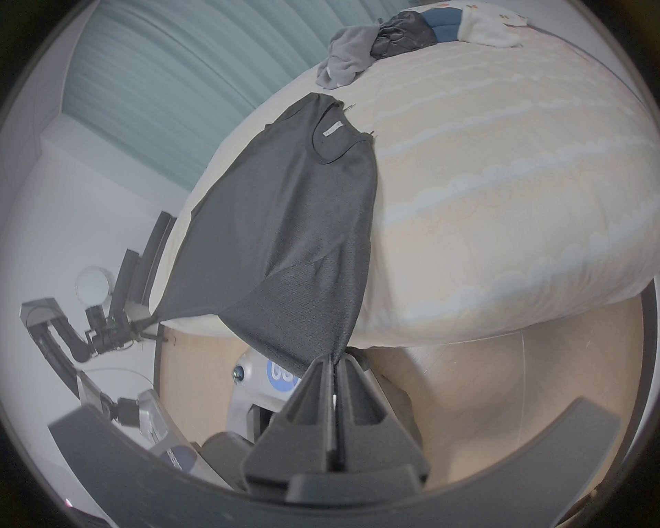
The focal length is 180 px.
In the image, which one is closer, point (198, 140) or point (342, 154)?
point (342, 154)

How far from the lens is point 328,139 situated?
206 mm

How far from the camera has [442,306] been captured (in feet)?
0.339

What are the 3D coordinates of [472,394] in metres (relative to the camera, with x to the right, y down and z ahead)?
(0.357, 0.325, 0.302)

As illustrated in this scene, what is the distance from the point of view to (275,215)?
20.3 centimetres

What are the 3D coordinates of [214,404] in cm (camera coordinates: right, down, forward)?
(-69.4, 85.0, 78.2)

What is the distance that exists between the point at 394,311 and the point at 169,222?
274.1 cm

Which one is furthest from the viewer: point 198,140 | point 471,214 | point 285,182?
point 198,140

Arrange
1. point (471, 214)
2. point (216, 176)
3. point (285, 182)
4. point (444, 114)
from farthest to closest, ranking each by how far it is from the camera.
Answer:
point (216, 176)
point (285, 182)
point (444, 114)
point (471, 214)

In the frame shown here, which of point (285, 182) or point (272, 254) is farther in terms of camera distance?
point (285, 182)

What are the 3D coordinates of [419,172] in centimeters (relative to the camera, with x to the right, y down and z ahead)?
(7.6, -7.7, 13.0)

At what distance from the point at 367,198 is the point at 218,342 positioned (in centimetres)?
119.7

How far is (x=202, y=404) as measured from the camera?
0.839 m

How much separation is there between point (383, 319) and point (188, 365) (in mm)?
1722

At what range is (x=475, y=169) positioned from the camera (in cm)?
10.2

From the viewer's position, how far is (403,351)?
0.443 metres

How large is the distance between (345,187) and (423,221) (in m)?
0.082

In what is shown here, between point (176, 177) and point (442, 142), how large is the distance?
118.02 inches

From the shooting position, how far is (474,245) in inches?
3.69

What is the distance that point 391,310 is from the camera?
0.119m

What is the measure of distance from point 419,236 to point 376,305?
57 millimetres

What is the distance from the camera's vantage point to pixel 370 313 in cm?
12.6

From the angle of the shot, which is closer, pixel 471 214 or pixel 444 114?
pixel 471 214
